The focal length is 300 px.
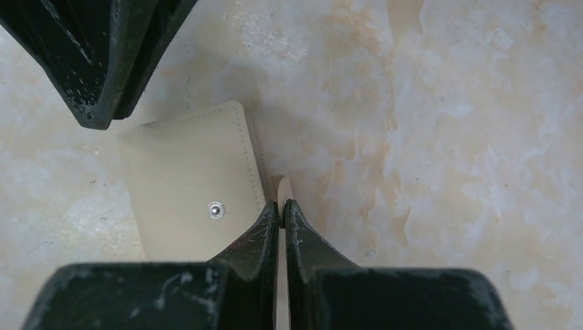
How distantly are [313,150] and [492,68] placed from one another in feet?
0.491

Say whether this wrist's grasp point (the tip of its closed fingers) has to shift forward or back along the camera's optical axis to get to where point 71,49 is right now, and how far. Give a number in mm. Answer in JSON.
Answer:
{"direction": "back", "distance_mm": 46}

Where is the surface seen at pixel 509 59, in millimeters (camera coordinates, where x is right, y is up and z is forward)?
(163, 80, 219)

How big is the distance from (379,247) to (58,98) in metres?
0.215

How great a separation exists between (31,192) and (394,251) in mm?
222

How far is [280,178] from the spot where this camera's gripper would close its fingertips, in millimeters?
41

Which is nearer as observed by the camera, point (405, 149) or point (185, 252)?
point (185, 252)

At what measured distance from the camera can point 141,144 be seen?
0.154 m

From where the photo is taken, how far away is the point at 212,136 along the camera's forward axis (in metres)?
0.152

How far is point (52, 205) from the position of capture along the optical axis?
0.166 meters

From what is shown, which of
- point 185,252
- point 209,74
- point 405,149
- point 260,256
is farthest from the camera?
point 405,149

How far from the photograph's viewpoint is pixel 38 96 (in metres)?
0.166

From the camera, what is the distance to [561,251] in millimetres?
223

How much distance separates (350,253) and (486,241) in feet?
0.339

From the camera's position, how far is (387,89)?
0.202m

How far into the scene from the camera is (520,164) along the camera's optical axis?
0.717ft

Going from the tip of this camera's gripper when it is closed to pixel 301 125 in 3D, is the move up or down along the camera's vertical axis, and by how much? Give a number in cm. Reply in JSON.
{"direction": "up", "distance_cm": 4.7}

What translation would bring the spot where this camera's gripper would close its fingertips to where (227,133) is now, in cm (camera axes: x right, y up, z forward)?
(-2.9, 3.7, 0.3)

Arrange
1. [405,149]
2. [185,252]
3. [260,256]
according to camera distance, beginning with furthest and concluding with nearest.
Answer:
[405,149] → [185,252] → [260,256]

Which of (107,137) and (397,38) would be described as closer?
(107,137)

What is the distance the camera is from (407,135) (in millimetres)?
203

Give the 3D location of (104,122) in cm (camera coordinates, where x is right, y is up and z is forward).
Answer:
(-7.8, 1.9, 12.3)

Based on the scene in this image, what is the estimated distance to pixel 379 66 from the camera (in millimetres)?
201

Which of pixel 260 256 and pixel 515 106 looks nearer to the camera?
pixel 260 256

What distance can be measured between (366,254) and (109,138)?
17.4 centimetres

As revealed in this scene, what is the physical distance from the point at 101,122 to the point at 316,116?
11.9 centimetres

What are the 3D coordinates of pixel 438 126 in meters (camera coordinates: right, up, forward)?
(0.103, 0.028, 0.208)
